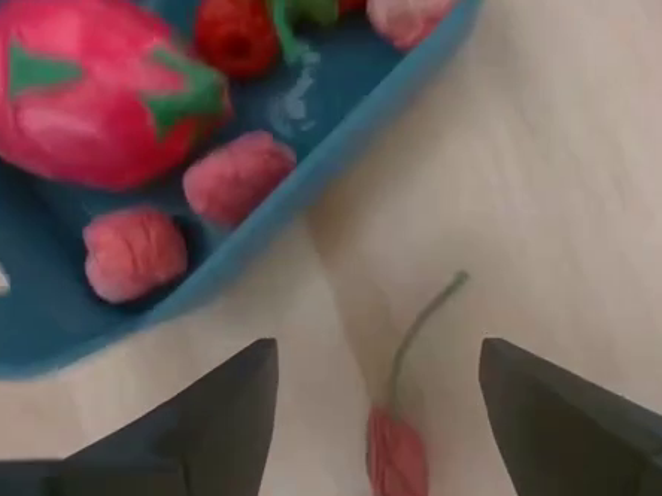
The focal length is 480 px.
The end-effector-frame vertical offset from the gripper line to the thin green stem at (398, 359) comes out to 0.014 m down.
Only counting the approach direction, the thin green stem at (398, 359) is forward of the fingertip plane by 0.021 m.
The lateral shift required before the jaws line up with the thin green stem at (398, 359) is 0.005 m to the right.
